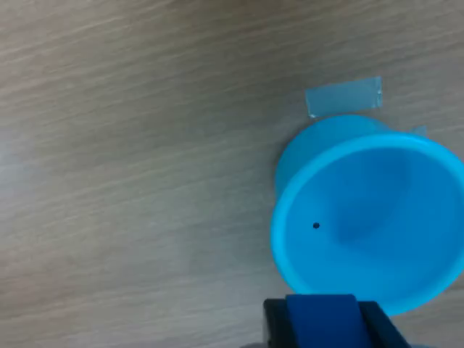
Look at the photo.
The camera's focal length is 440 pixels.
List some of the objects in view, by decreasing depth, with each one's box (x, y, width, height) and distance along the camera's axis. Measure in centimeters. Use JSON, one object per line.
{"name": "blue plastic cup", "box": [271, 115, 193, 200], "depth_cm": 28.4}
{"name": "blue tape strip", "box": [305, 76, 77, 41], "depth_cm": 26.4}

